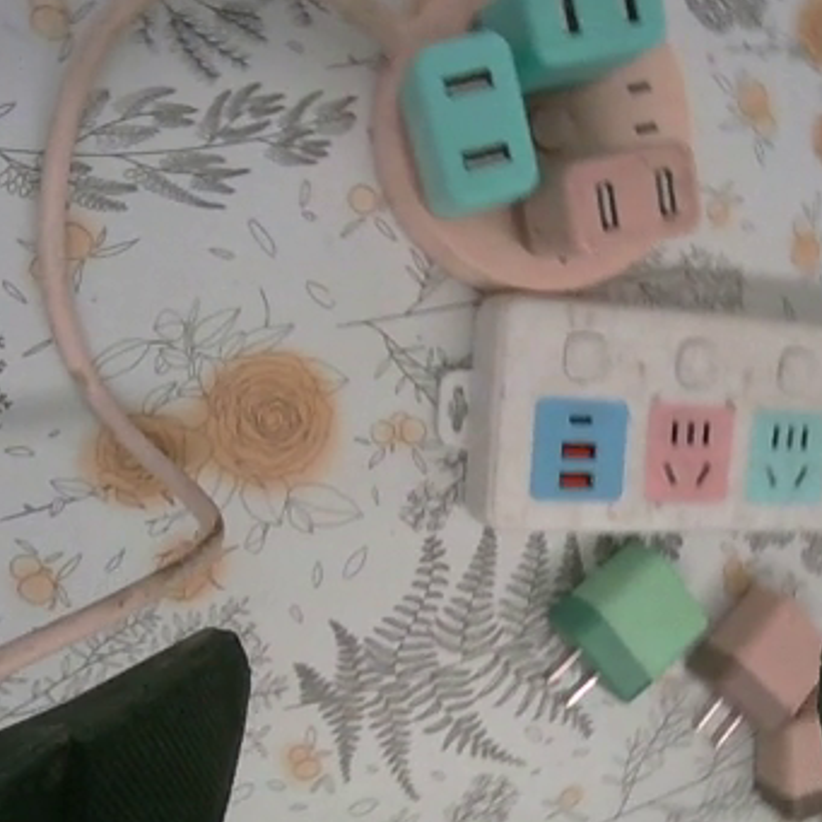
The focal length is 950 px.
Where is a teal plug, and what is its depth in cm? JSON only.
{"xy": [464, 102], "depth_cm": 23.7}
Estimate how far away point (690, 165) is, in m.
0.259
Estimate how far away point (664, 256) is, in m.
0.348
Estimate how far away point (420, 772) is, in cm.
35.4
